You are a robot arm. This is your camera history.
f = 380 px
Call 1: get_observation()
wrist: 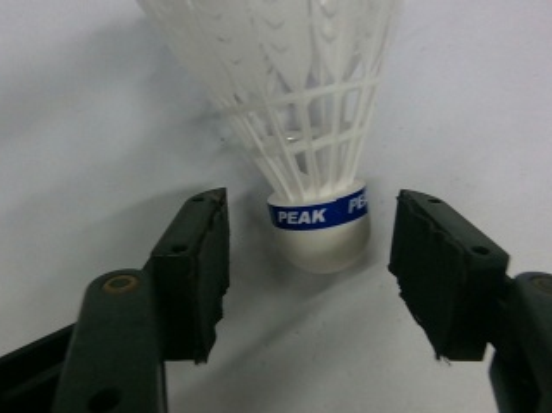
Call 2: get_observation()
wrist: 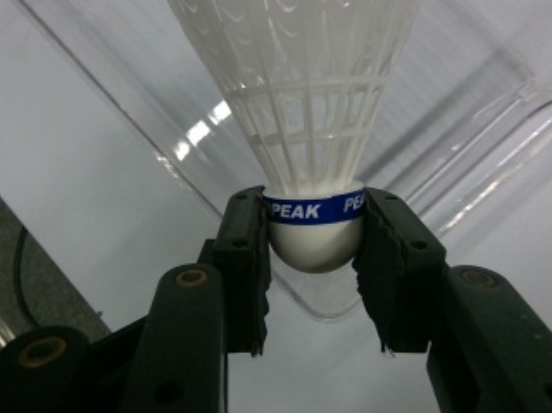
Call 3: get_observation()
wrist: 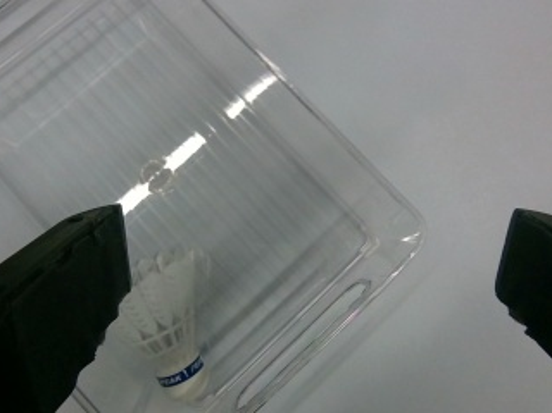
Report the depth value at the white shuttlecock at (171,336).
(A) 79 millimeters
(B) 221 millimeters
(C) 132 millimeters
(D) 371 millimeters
(B) 221 millimeters
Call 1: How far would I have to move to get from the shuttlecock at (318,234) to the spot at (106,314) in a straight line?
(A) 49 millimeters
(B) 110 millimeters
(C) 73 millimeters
(A) 49 millimeters
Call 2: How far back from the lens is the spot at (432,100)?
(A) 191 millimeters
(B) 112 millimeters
(A) 191 millimeters
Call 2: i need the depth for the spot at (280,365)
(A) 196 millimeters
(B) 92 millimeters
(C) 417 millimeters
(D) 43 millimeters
(A) 196 millimeters
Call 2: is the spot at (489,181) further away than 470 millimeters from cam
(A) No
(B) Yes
(A) No
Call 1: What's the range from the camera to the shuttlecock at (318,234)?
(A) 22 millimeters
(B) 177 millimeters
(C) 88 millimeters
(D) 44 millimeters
(C) 88 millimeters
